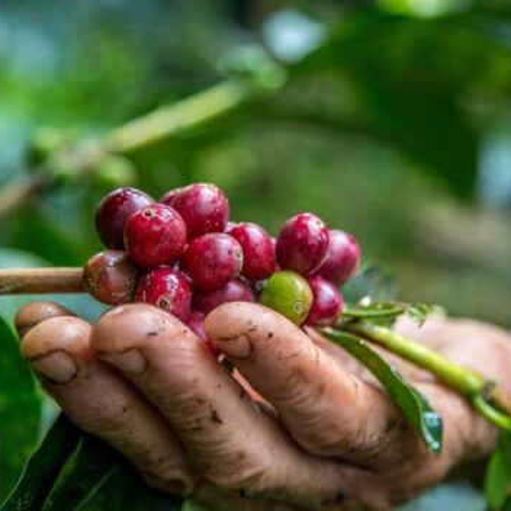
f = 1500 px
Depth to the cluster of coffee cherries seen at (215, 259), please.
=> 14.1 inches
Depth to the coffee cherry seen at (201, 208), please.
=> 14.5 inches
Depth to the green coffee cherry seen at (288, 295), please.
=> 14.4 inches
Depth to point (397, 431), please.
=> 16.0 inches
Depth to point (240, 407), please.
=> 14.5 inches
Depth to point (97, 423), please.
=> 14.2 inches
